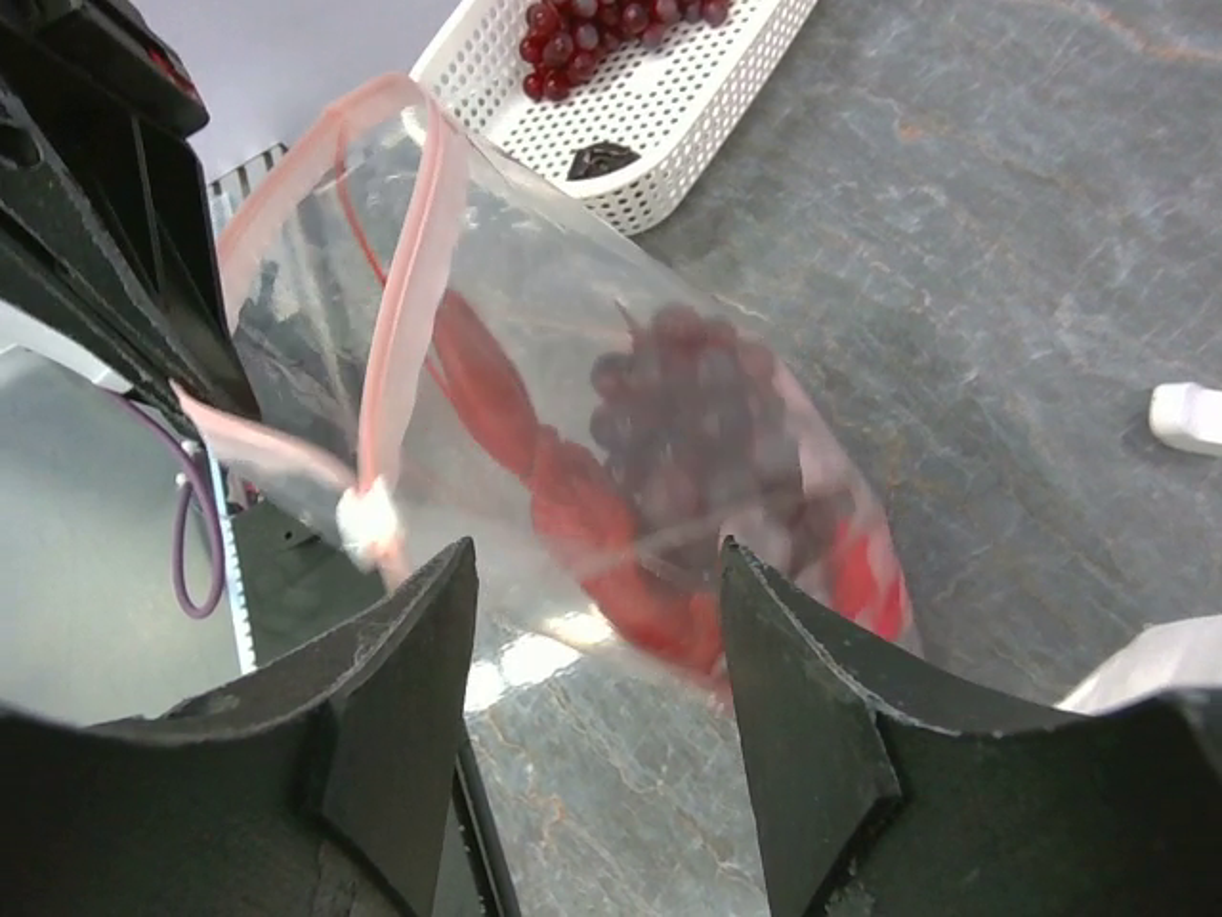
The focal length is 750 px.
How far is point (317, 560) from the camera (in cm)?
53.3
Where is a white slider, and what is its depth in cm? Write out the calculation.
Position in the image: (1186, 411)
Endpoints: (1185, 384), (1185, 449)
Size in the image = 449 − 384 = 65 px
Actual size ≈ 3.4 cm
Depth = focal length × actual size ÷ size in the image = 750 × 3.4 ÷ 65 = 39.2 cm
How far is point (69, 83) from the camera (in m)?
0.168
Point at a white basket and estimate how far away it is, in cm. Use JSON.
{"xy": [659, 85], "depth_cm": 59.3}
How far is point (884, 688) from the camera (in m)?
0.079
